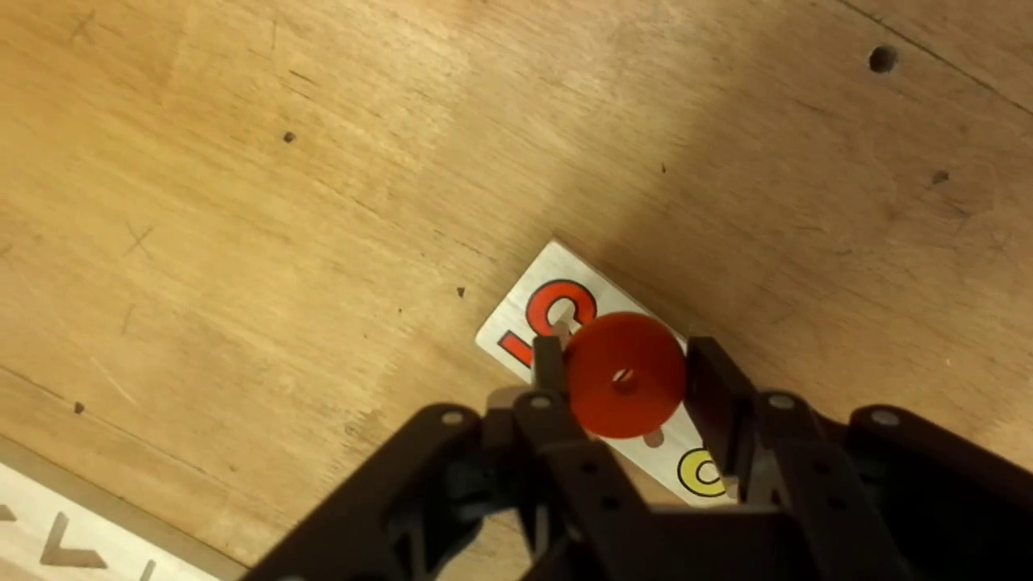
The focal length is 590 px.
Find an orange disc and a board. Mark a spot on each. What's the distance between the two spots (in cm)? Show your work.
Orange disc: at (622, 353), depth ≈ 16.1 cm
Board: at (561, 295), depth ≈ 24.1 cm
Gap across the image ≈ 1.9 cm
Depth gap = 24.1 − 16.1 = 8.0 cm
Distance = √(gap across the image² + depth gap²) = √(1.9² + 8.0²) = 8.2 cm
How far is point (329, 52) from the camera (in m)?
0.228
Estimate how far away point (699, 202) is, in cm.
23.0
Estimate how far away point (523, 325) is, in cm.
24.6
